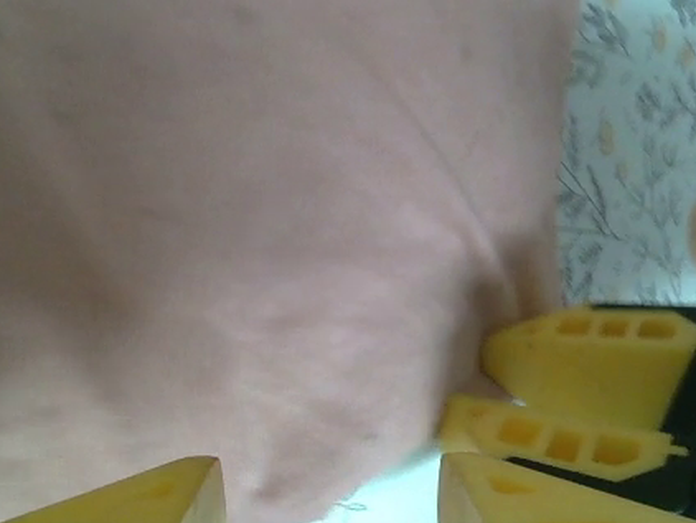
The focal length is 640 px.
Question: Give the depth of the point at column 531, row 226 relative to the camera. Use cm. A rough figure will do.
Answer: Roughly 24 cm.

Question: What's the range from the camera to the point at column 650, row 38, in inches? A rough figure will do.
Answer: Roughly 12 in.

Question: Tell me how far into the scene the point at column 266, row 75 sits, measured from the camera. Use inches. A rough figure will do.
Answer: Roughly 6 in.

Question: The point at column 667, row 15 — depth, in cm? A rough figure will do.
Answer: Roughly 30 cm.

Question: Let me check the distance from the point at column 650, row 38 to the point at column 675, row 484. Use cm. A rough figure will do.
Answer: Roughly 22 cm.

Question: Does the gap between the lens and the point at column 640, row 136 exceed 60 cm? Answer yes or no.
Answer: No.

